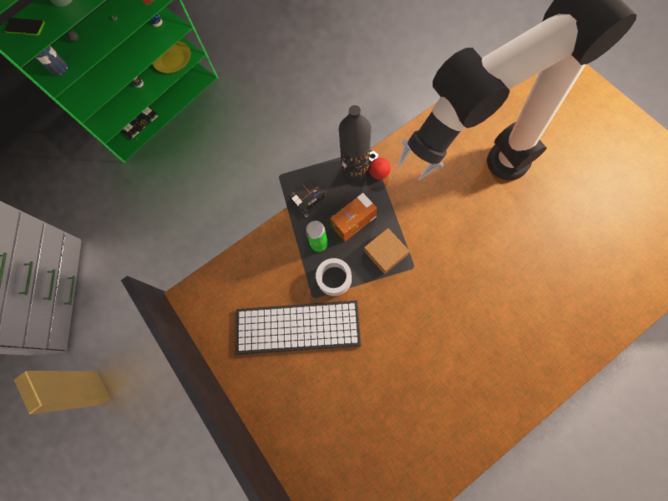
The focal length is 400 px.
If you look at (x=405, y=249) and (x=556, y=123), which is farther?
(x=556, y=123)

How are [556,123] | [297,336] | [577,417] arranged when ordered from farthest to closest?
1. [577,417]
2. [556,123]
3. [297,336]

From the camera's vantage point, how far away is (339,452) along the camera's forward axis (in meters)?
1.051

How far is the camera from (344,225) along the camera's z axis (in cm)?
115.7

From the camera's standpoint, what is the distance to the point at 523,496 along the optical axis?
163.3 centimetres

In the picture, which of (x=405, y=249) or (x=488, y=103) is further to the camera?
(x=405, y=249)

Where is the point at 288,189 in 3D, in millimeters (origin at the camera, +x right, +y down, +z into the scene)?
(-148, -197, 1284)

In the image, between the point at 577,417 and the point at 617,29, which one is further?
the point at 577,417

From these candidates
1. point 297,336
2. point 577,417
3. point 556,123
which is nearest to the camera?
point 297,336

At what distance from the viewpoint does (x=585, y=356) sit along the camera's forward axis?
1.084 meters

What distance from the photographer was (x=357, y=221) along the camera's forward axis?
3.799ft

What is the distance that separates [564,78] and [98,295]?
2.122 m

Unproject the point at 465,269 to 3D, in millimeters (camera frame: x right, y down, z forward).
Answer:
(391, 56, 1175)

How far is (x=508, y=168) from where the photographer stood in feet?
4.015

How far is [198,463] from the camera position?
1.741m

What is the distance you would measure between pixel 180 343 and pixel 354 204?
0.618 metres

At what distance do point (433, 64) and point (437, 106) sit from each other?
5.685 ft

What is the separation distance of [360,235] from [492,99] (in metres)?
0.587

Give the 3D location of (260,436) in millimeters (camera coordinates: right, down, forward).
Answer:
(-198, 505, 1073)

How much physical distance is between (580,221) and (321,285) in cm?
80.7

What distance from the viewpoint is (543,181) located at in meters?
1.242

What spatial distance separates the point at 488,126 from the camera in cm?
131.0

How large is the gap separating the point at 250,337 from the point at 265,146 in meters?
1.347
